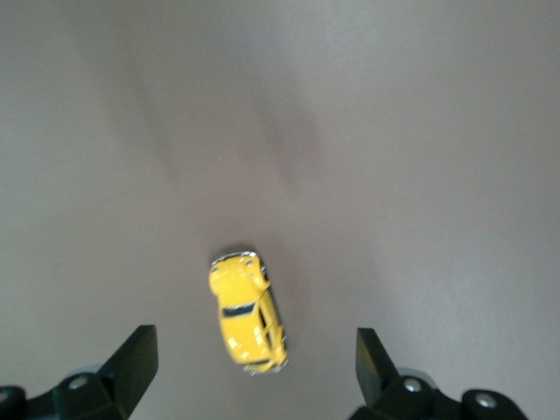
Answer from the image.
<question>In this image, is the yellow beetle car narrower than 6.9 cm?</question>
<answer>Yes</answer>
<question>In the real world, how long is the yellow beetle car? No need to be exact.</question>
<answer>~11 cm</answer>
